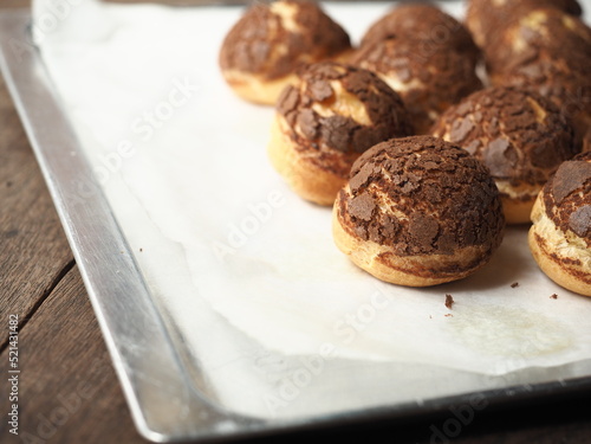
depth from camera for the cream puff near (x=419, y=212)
0.43 m.
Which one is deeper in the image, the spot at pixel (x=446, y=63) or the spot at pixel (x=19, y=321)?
The spot at pixel (x=446, y=63).
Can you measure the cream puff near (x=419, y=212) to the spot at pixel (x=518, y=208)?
0.07 m.
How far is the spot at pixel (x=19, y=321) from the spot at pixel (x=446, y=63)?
0.22 m.
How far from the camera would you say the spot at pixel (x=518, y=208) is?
0.47 m.
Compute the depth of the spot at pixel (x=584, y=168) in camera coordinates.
0.43 m.
